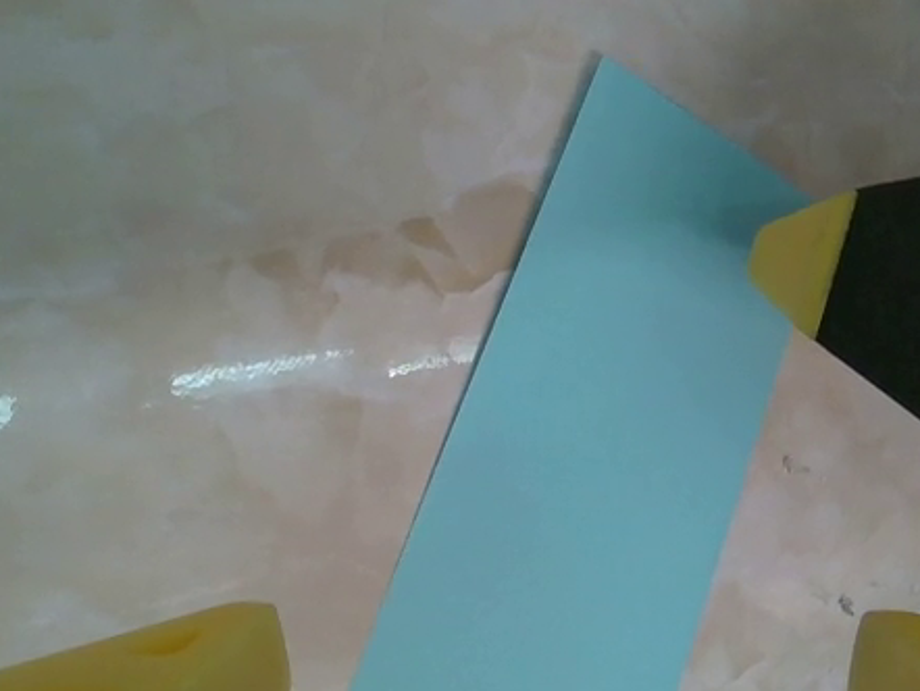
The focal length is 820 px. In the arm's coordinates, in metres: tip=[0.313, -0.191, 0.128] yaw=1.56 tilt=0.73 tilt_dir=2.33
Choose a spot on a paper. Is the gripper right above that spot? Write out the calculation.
Paper: at (527, 652)
Spot straight below the gripper: (303, 508)
Error right in the image ≈ 0.059 m
Error up in the image ≈ -0.042 m
Image right, in the arm's axes = (cos(yaw), sin(yaw)) = (cos(1.56), sin(1.56)) = (0.011, 1.000)
Image up, in the arm's axes = (-sin(yaw), cos(yaw)) = (-1.000, 0.011)
Move = error right * image right + error up * image up = 0.059 * (0.011, 1.000) + (-0.042) * (-1.000, 0.011) = (0.043, 0.059) m
Target = tip + move = (0.313, -0.191) + (0.043, 0.059) = (0.356, -0.132) m
Length of the move = sqrt(0.043^2 + 0.059^2) = 0.073 m
Lined up (within 0.02 m)? 0.073 >= 0.02, so no
